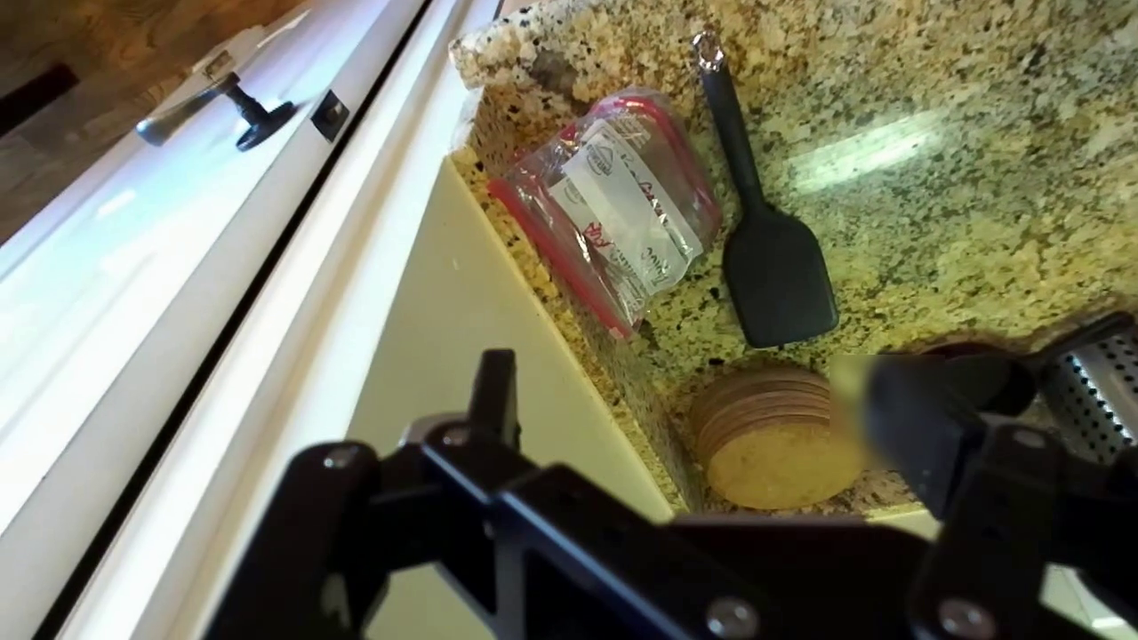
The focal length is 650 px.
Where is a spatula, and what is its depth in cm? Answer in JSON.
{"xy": [778, 276], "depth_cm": 64.8}
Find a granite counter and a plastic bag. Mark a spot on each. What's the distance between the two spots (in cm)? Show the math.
Granite counter: at (979, 196), depth ~ 59.5 cm
Plastic bag: at (622, 204), depth ~ 52.9 cm
Offset in the image plane ~ 33.0 cm
Depth offset = 59.5 - 52.9 = 6.6 cm
Straight-line distance = sqrt(offset in the image plane**2 + depth offset**2) = sqrt(33.0**2 + 6.6**2) = 33.7 cm
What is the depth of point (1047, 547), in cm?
8.4
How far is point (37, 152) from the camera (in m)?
1.753
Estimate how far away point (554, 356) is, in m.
0.580
